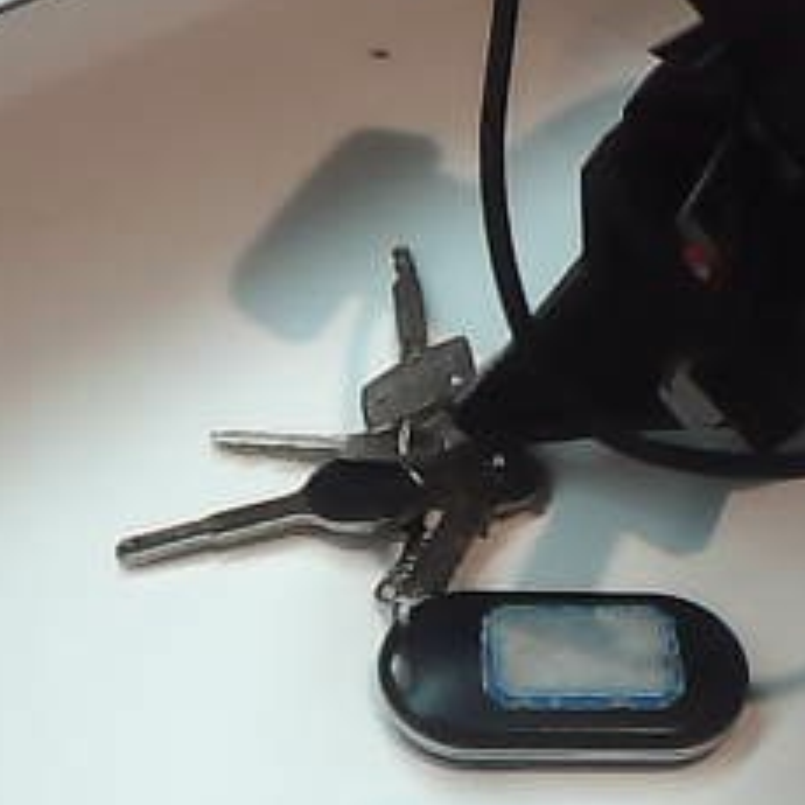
[request] Would the black oval fob at (491, 673) go between two walls 6 cm apart? Return JSON.
[reply] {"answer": true}
[request] How long is the black oval fob at (491, 673) physically, in centimeters? No need to be exact. Return JSON.
[reply] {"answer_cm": 7}
[request] depth from camera for the black oval fob at (491, 673)
Answer in centimeters. No need to be exact. Return JSON.
[reply] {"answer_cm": 29}
